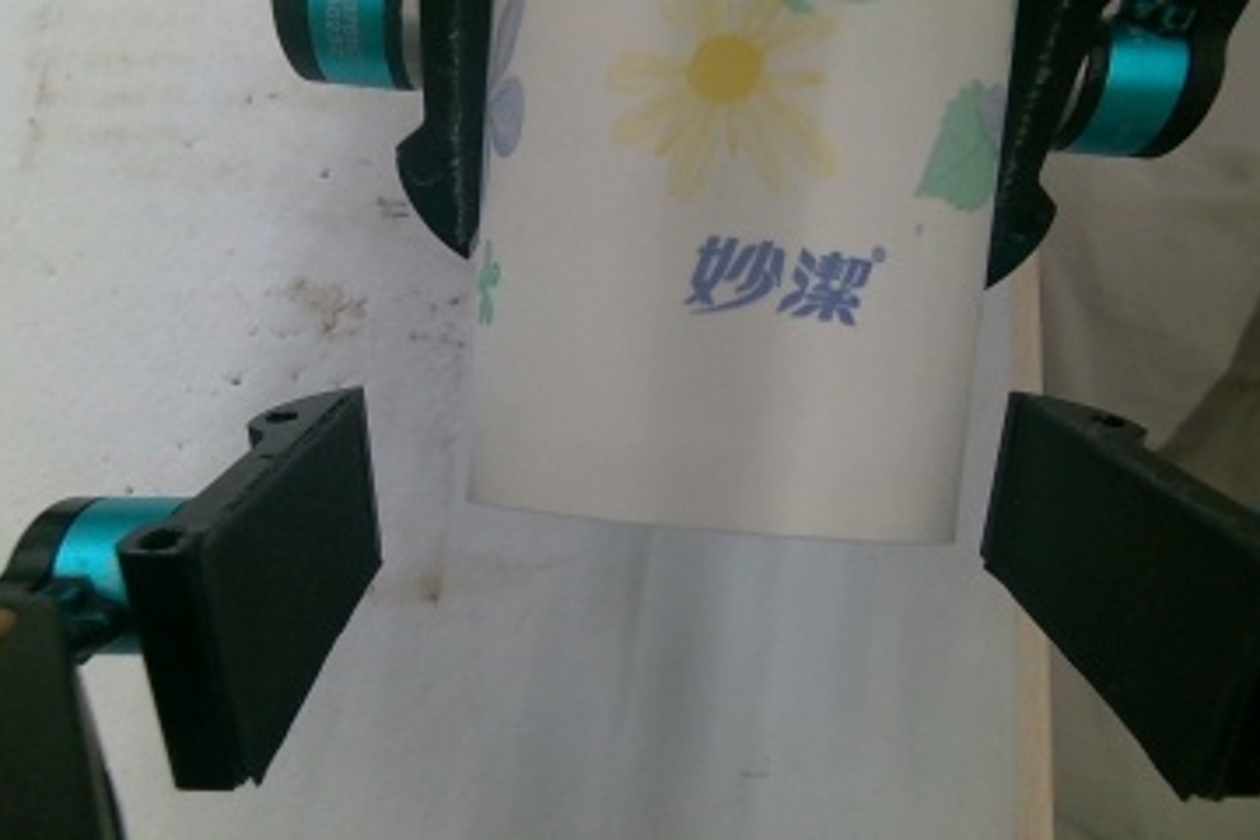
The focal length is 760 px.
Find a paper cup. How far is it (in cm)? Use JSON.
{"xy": [729, 351], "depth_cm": 6.7}
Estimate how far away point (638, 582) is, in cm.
18.2
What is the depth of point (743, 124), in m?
0.066
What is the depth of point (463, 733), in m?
0.175
